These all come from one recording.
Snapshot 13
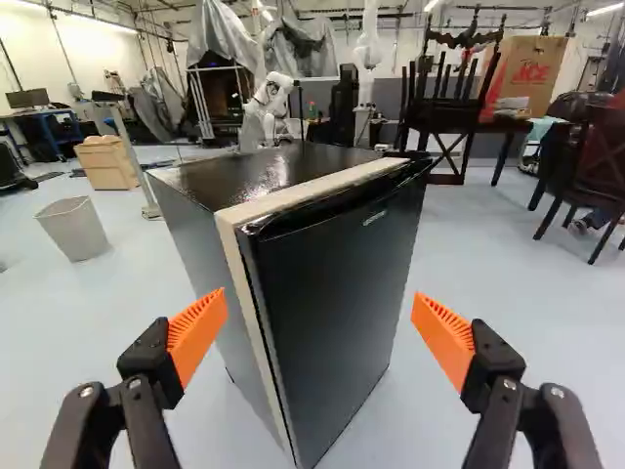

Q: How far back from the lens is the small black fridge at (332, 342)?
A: 48 cm.
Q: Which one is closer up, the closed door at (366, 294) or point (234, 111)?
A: The closed door at (366, 294).
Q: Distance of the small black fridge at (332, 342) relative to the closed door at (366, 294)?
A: 13 cm.
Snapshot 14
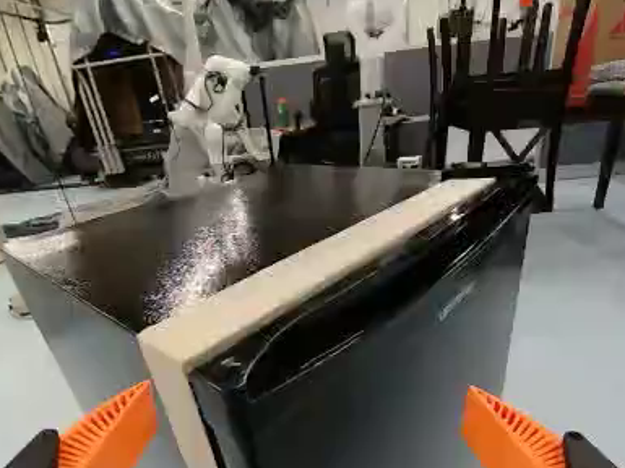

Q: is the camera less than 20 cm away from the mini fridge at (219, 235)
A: No.
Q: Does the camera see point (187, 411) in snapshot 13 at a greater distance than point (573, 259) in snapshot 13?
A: No.
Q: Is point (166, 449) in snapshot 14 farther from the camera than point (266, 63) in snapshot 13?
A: No.
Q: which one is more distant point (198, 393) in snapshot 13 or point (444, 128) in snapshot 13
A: Point (444, 128) in snapshot 13.
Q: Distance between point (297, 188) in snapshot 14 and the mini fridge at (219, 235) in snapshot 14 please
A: 19 cm.
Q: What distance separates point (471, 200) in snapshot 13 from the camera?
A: 251 cm.
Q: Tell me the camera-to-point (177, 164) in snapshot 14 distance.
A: 330 cm.
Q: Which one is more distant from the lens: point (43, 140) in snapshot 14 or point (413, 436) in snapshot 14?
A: Point (43, 140) in snapshot 14.
